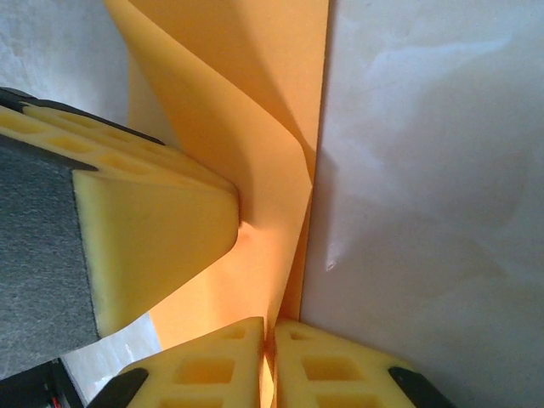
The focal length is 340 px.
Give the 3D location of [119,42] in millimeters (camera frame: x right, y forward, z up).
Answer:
(-62, 133, 67)

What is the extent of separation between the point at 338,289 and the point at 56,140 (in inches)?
2.81

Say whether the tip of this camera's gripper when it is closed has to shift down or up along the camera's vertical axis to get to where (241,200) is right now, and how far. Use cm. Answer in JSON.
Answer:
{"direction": "up", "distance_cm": 3.7}

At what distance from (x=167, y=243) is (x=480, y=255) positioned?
0.197ft

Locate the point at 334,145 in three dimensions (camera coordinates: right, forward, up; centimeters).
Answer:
(1.3, 7.1, 1.3)

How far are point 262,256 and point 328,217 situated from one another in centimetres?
2.5

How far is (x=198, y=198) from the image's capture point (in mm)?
77

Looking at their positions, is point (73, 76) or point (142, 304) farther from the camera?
point (73, 76)

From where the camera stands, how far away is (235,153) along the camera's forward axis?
92 mm

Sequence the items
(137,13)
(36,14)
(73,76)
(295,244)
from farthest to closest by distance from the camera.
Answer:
(36,14), (73,76), (137,13), (295,244)

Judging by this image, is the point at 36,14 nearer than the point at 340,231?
No

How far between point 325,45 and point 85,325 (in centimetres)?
7.4

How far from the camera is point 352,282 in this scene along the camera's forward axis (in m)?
0.075

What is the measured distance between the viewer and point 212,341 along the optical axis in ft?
0.247

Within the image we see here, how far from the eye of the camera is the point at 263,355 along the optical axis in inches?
3.58

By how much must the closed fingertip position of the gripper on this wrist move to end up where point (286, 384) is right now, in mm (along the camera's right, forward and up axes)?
(2, -32, 3)

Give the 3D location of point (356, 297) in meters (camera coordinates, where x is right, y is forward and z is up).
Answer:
(0.019, 0.074, -0.020)

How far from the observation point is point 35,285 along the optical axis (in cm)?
6.2

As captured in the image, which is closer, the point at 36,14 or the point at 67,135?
the point at 67,135

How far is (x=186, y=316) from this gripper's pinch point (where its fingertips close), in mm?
52

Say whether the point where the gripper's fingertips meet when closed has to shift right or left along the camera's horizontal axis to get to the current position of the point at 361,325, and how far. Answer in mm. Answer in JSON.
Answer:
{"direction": "right", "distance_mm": 19}

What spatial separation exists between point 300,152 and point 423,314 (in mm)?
42

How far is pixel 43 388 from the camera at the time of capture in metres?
0.380

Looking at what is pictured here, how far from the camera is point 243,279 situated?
100mm

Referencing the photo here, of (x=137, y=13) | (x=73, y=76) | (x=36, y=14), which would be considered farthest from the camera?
(x=36, y=14)

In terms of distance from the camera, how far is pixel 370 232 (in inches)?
2.72
